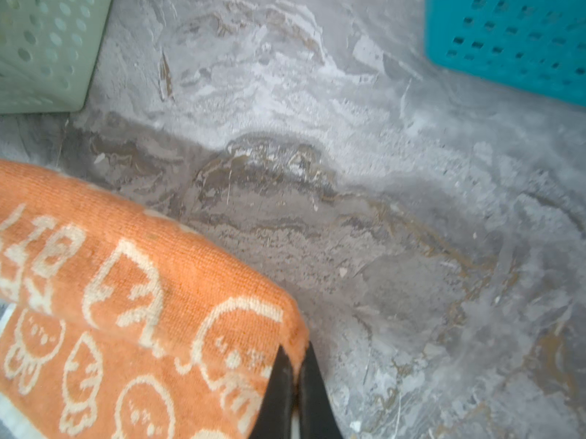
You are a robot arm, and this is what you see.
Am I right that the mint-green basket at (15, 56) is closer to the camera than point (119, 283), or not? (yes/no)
no
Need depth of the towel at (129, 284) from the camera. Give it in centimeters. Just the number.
11.0
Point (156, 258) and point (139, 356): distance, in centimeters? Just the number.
9.8
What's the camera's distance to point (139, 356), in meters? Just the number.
0.166
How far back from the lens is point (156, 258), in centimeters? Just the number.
11.0
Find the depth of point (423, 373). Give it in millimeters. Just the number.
149
